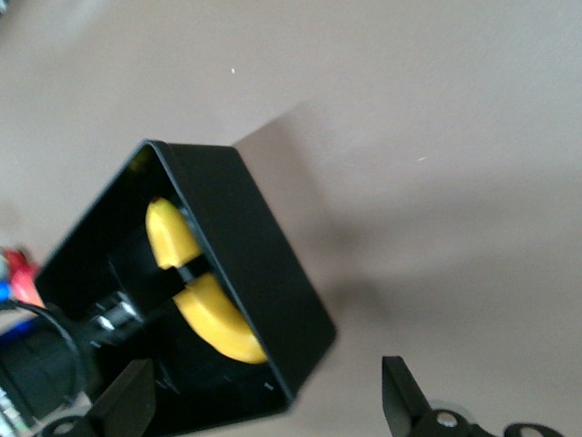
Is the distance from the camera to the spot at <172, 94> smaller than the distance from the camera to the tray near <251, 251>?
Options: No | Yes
No
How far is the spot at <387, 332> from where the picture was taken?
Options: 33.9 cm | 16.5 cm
33.9 cm
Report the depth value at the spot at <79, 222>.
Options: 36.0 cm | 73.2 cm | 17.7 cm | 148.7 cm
36.0 cm
